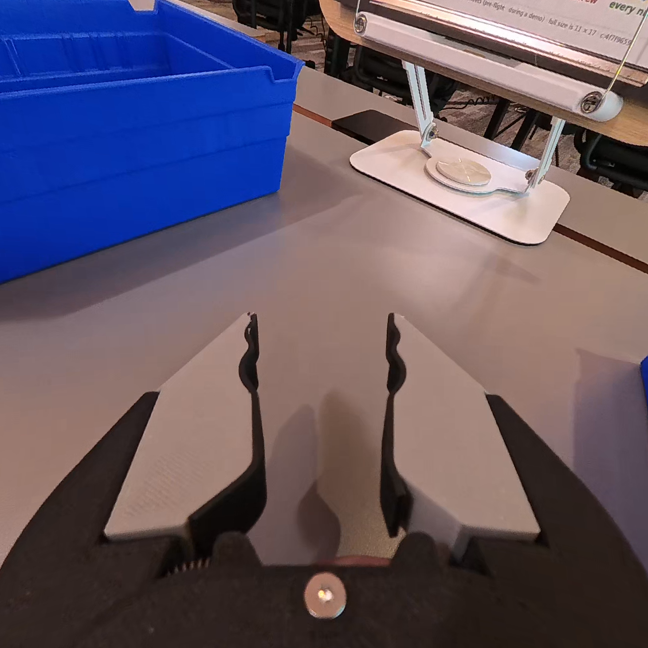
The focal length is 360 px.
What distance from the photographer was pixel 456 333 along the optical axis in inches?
9.97

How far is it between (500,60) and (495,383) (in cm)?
23.5

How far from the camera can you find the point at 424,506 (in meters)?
0.06

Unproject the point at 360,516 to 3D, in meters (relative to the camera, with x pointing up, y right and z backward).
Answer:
(-0.091, 0.017, -0.161)

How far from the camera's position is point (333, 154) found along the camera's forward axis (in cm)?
43.2

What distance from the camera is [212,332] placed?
226 mm

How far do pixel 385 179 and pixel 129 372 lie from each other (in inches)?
12.65

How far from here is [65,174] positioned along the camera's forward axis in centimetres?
21.5

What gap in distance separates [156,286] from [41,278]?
0.07 m

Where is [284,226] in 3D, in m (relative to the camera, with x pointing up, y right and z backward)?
(0.083, -0.035, -0.318)

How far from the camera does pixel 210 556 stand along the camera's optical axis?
0.210 ft

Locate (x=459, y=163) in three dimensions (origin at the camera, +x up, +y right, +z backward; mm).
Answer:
(182, 157, -431)

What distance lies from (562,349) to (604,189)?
0.33 m

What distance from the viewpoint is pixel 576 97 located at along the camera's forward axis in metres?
0.24

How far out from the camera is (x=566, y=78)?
251 millimetres

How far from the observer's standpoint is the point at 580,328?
27.5cm

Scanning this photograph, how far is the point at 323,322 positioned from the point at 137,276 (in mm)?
133

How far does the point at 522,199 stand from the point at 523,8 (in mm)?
187
